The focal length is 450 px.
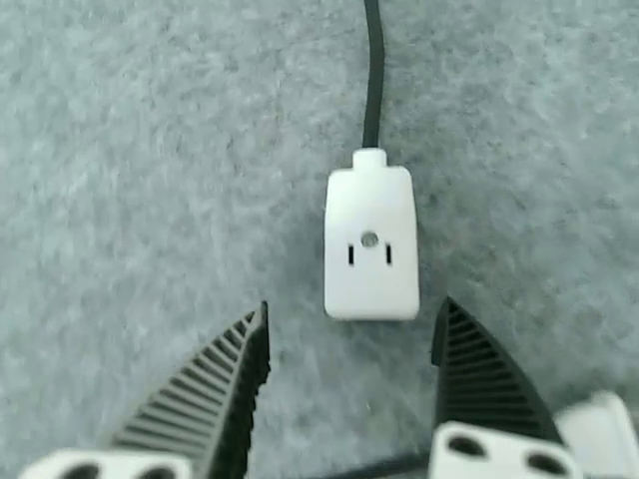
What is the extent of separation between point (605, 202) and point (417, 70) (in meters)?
0.080

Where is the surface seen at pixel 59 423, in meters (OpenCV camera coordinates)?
(-0.098, 0.070, 0.172)

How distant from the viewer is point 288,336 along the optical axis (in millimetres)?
162

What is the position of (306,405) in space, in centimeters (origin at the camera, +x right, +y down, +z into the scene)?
(-0.4, 5.7, 15.6)

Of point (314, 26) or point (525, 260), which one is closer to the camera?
point (525, 260)

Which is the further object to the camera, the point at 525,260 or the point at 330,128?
the point at 330,128

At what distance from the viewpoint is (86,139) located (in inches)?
7.56

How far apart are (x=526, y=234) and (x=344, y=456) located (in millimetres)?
97

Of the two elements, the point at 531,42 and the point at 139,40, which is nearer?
the point at 531,42

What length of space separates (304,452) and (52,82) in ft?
0.613

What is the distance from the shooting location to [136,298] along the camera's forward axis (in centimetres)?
17.6

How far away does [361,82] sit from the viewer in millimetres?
174

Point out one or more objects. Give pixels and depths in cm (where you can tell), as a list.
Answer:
- black cord [374, 70]
- white outlet socket [371, 244]: 14.3 cm

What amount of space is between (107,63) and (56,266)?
0.294 ft

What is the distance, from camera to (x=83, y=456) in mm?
71

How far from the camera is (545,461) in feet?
0.239

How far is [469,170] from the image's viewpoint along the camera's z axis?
0.528ft

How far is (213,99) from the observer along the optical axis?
0.185 metres
